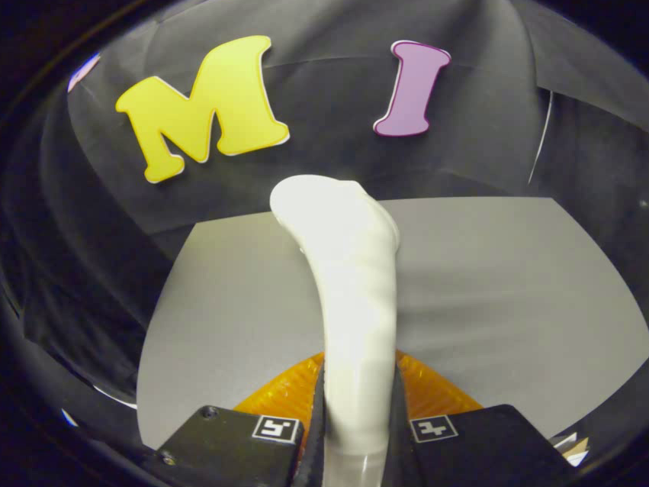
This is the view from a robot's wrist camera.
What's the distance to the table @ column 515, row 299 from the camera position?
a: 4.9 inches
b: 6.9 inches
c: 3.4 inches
b

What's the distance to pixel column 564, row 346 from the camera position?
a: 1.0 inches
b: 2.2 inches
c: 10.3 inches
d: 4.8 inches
d

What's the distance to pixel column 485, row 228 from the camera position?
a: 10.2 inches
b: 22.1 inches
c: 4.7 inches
a

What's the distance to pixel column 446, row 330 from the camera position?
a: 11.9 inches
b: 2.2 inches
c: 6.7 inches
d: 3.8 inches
c

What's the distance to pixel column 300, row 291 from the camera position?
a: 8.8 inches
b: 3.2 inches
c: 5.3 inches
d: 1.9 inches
a

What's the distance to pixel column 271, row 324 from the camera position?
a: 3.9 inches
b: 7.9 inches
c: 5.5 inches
b

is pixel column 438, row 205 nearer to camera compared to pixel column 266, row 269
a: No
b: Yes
a

